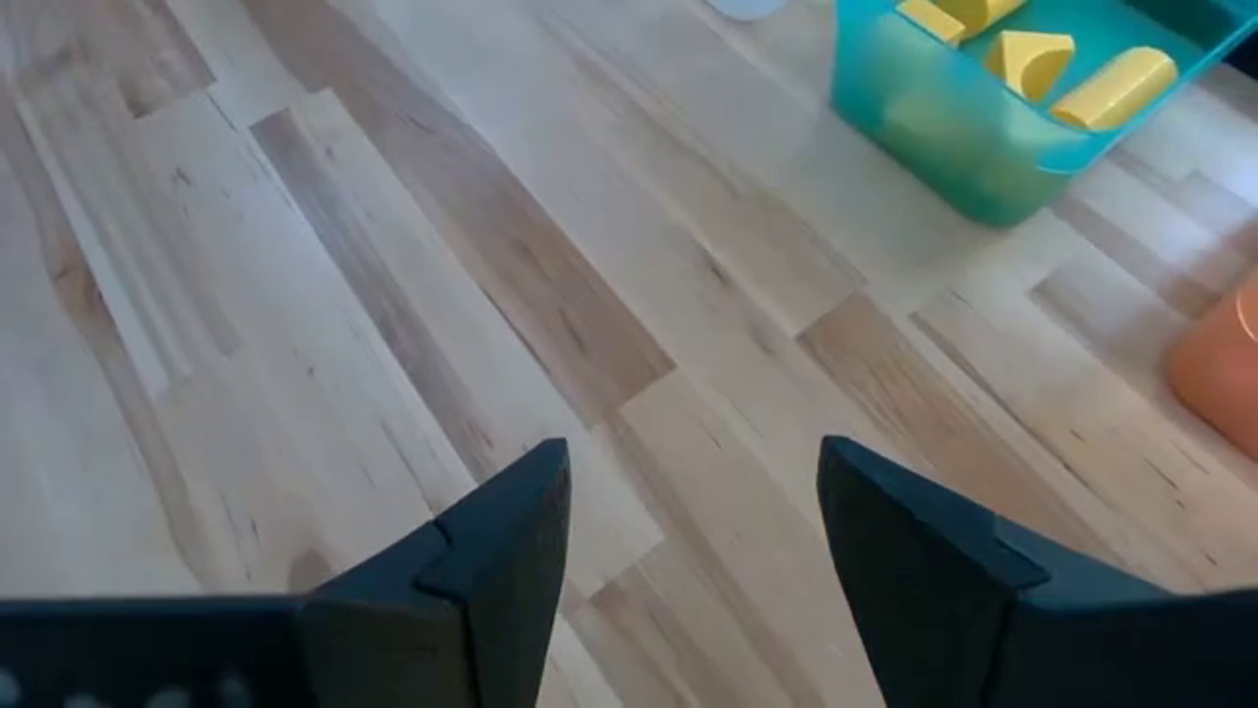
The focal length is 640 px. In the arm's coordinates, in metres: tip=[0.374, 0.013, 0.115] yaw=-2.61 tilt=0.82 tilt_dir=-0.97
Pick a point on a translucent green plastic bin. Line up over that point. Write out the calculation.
Translucent green plastic bin: pixel (985, 146)
Spot straight below the gripper: (695, 570)
Offset right in the image ~ 0.116 m
Offset up in the image ~ 0.152 m
Image right, in the arm's axes = (cos(yaw), sin(yaw)) = (cos(-2.61), sin(-2.61)) = (-0.862, -0.507)
Image up, in the arm's axes = (-sin(yaw), cos(yaw)) = (0.507, -0.862)
Move = offset right * image right + offset up * image up = 0.116 * (-0.862, -0.507) + 0.152 * (0.507, -0.862) = (-0.023, -0.190) m
New position = tip + move = (0.374, 0.013) + (-0.023, -0.190) = (0.351, -0.177) m
Length of the move = sqrt((-0.023)**2 + (-0.190)**2) = 0.191 m
Lined up already (within 0.02 m)? 0.191 >= 0.02, so no
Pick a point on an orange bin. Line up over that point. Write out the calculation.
Orange bin: pixel (1211, 366)
Spot straight below the gripper: (695, 570)
Offset right in the image ~ 0.185 m
Offset up in the image ~ 0.066 m
Image right, in the arm's axes = (cos(yaw), sin(yaw)) = (cos(-2.61), sin(-2.61)) = (-0.862, -0.507)
Image up, in the arm's axes = (-sin(yaw), cos(yaw)) = (0.507, -0.862)
Move = offset right * image right + offset up * image up = 0.185 * (-0.862, -0.507) + 0.066 * (0.507, -0.862) = (-0.126, -0.151) m
New position = tip + move = (0.374, 0.013) + (-0.126, -0.151) = (0.248, -0.138) m
Length of the move = sqrt((-0.126)**2 + (-0.151)**2) = 0.197 m
Lined up already (within 0.02 m)? 0.197 >= 0.02, so no
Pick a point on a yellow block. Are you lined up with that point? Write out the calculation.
Yellow block: pixel (1111, 97)
Spot straight below the gripper: (695, 570)
Offset right in the image ~ 0.180 m
Offset up in the image ~ 0.186 m
Image right, in the arm's axes = (cos(yaw), sin(yaw)) = (cos(-2.61), sin(-2.61)) = (-0.862, -0.507)
Image up, in the arm's axes = (-sin(yaw), cos(yaw)) = (0.507, -0.862)
Move = offset right * image right + offset up * image up = 0.180 * (-0.862, -0.507) + 0.186 * (0.507, -0.862) = (-0.061, -0.252) m
New position = tip + move = (0.374, 0.013) + (-0.061, -0.252) = (0.313, -0.239) m
Length of the move = sqrt((-0.061)**2 + (-0.252)**2) = 0.259 m
Lined up (within 0.02 m)? 0.259 >= 0.02, so no
